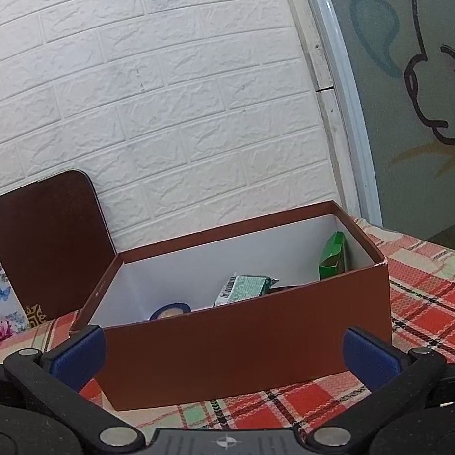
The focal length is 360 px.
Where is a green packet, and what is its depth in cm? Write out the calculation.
Position in the image: (245, 288)
Edges: (219, 292), (273, 279)
Size in the image = √((273 - 219)² + (292 - 279)²) = 56 px
Actual size ≈ 6.3 cm
Depth = focal length × actual size / size in the image = 360 × 6.3 / 56 = 40.5 cm
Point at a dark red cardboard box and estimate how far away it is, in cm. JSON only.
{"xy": [248, 354], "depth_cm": 29.8}
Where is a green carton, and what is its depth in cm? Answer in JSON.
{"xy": [334, 256], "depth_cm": 38.0}
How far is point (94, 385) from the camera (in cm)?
38.7
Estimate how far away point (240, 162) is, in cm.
69.0
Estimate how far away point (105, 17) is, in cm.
54.5
